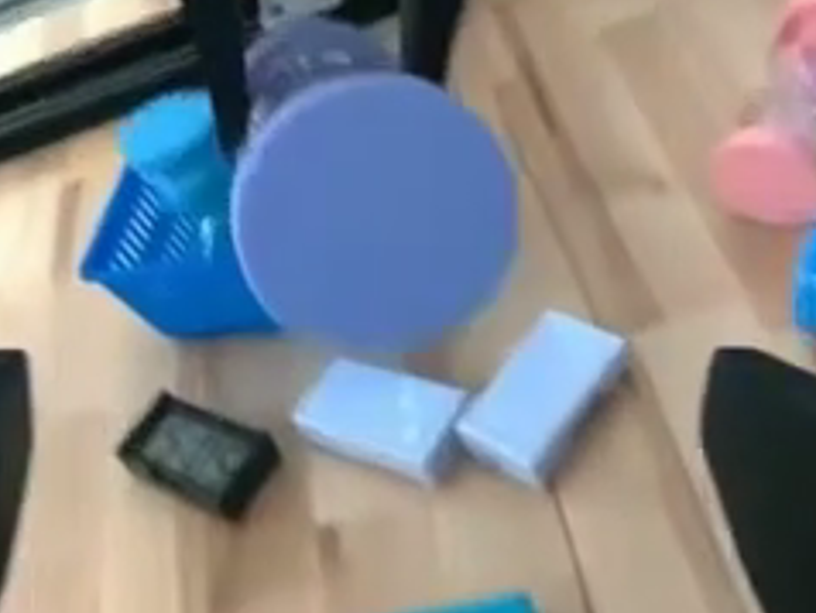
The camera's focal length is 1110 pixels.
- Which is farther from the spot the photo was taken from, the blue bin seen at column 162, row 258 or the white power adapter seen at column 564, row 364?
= blue bin
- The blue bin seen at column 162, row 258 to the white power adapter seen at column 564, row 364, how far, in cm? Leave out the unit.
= 19.3
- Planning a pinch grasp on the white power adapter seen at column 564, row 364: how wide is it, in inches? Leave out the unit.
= 1.3
